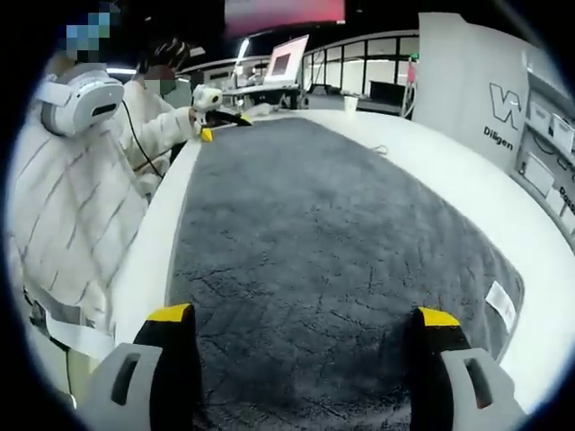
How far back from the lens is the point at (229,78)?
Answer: 454 cm
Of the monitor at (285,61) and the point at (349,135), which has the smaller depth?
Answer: the point at (349,135)
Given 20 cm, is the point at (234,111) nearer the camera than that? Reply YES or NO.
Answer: NO
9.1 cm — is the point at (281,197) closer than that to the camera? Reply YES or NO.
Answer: NO
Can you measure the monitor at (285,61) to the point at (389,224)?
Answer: 88 cm
